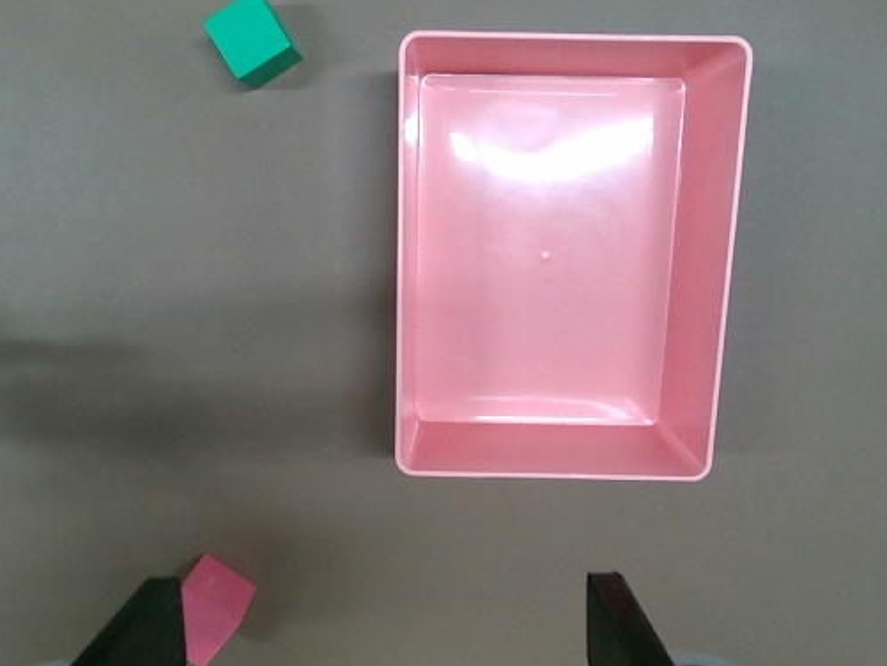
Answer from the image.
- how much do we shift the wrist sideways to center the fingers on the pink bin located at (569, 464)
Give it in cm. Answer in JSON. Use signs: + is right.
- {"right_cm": 12.3}
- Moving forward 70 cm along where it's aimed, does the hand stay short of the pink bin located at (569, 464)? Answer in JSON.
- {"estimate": false}
